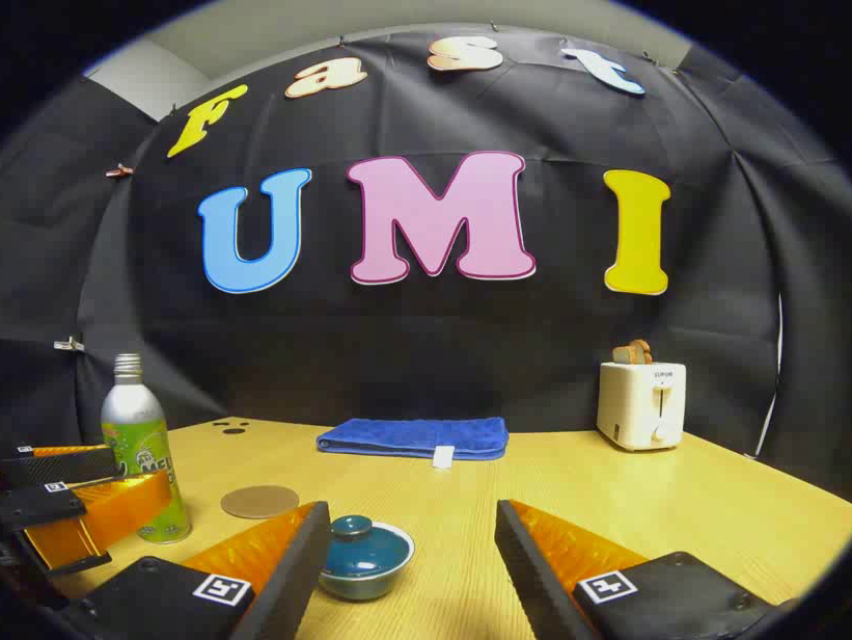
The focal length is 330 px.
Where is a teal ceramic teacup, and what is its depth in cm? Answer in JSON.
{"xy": [370, 551], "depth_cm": 17.9}
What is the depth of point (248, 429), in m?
0.742
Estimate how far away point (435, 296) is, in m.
0.652
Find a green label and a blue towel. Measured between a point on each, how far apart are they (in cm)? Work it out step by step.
Green label: pixel (140, 444), depth ~ 19.9 cm
Blue towel: pixel (361, 436), depth ~ 61.6 cm
Gap across the image ~ 15.1 cm
Depth gap = 61.6 - 19.9 = 41.7 cm
Distance = sqrt(gap across the image**2 + depth gap**2) = sqrt(15.1**2 + 41.7**2) = 44.3 cm
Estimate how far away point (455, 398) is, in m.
0.704
